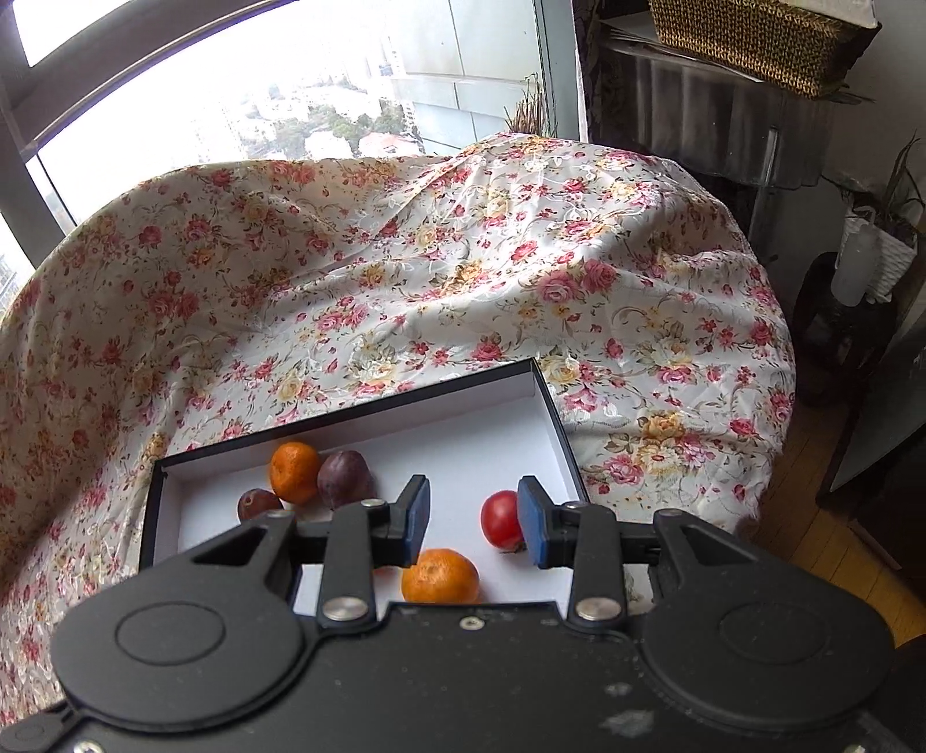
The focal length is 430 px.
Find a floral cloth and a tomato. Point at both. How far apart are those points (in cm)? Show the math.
Floral cloth: pixel (223, 302), depth ≈ 40.6 cm
Tomato: pixel (499, 511), depth ≈ 23.4 cm
Gap across the image ≈ 32.6 cm
Depth gap = 40.6 - 23.4 = 17.2 cm
Total distance = sqrt(gap across the image^2 + depth gap^2) = sqrt(32.6^2 + 17.2^2) = 36.9 cm
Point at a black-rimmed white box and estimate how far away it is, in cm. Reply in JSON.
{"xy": [477, 432], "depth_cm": 29.7}
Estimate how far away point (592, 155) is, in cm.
42.6
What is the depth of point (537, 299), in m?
0.32
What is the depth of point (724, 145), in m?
0.40
